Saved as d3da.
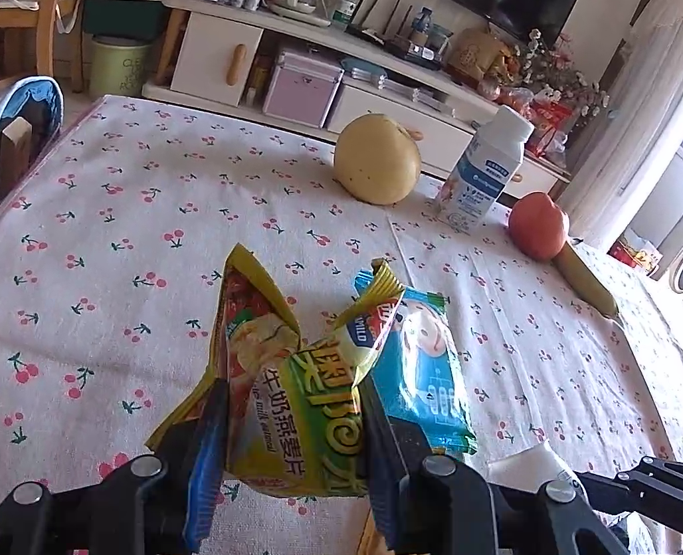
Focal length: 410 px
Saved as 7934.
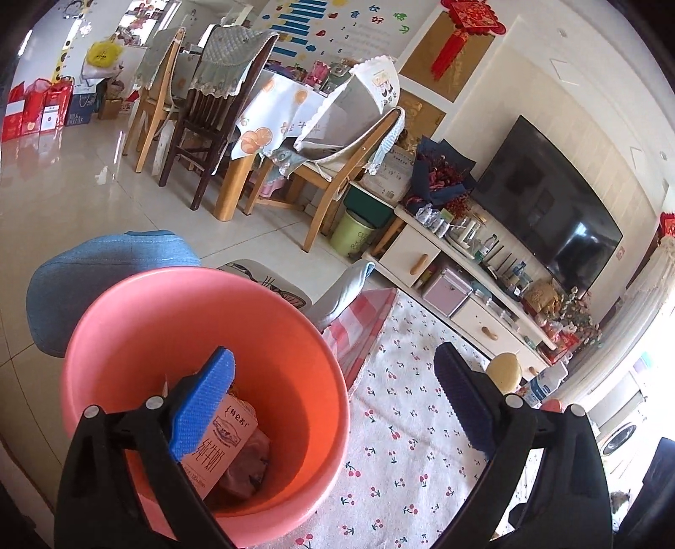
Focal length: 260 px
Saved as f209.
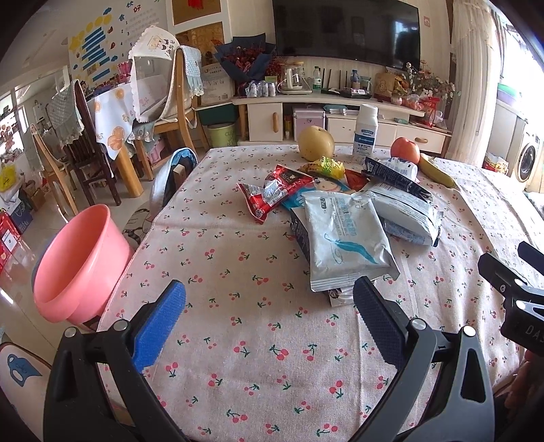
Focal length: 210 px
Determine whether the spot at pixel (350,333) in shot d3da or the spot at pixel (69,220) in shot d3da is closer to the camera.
In the comparison between the spot at pixel (350,333) in shot d3da and the spot at pixel (69,220) in shot d3da, the closer to the camera is the spot at pixel (350,333) in shot d3da.
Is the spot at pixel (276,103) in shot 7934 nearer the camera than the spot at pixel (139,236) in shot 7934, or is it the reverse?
Between the spot at pixel (139,236) in shot 7934 and the spot at pixel (276,103) in shot 7934, the nearer to the camera turns out to be the spot at pixel (139,236) in shot 7934.
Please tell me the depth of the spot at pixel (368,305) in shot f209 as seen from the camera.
In camera coordinates, the spot at pixel (368,305) in shot f209 has a depth of 3.5 inches.
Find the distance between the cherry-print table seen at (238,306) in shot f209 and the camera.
The depth at the cherry-print table seen at (238,306) in shot f209 is 8.1 inches.
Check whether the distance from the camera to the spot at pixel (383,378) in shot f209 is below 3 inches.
No.
